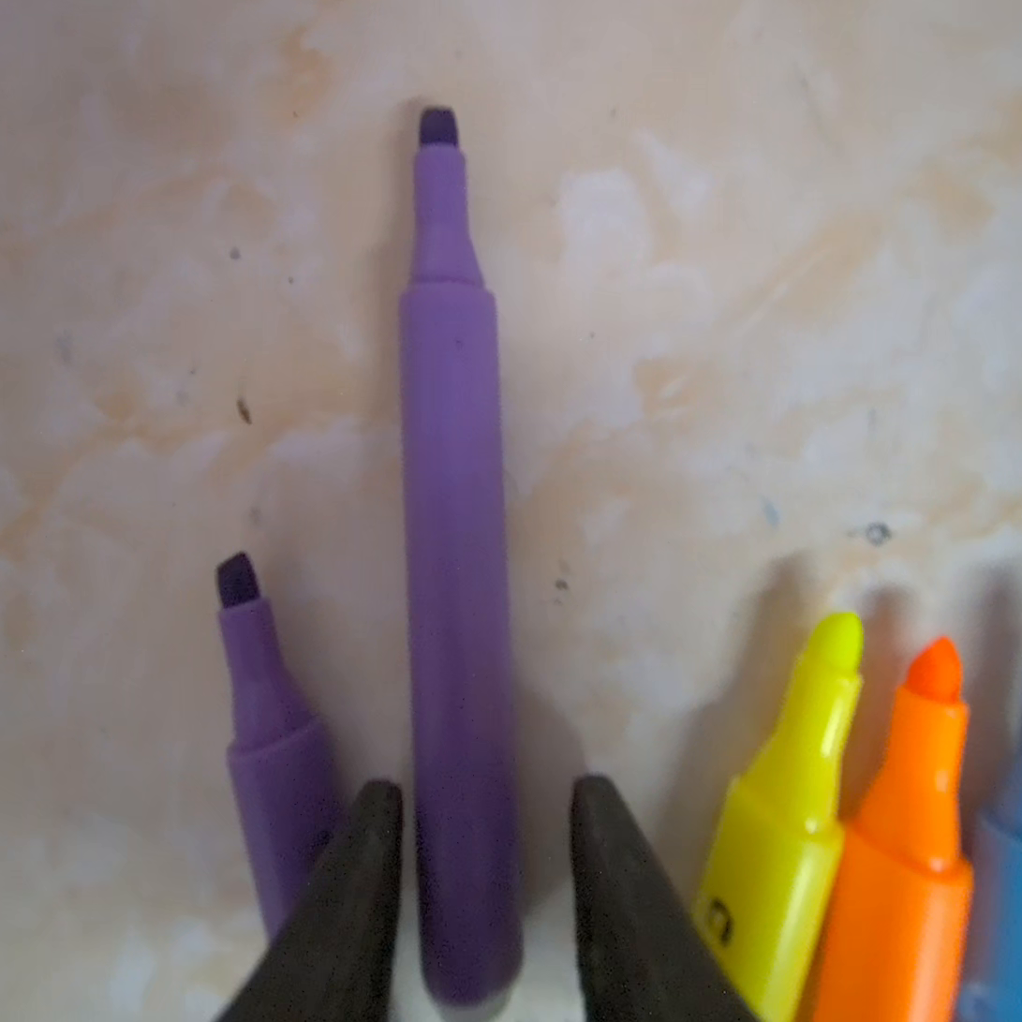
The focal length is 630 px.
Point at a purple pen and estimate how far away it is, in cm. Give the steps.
Pixel: (463, 703)
Endpoints: (408, 560), (506, 556)
Apparent span = √((506 - 408)² + (560 - 556)²) = 98 px
Real span ≈ 1.4 cm
Depth = focal length · real span / apparent span = 630 · 1.4 / 98 = 9.0 cm
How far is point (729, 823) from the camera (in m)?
0.09
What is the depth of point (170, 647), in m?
0.11
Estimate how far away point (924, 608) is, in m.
0.09
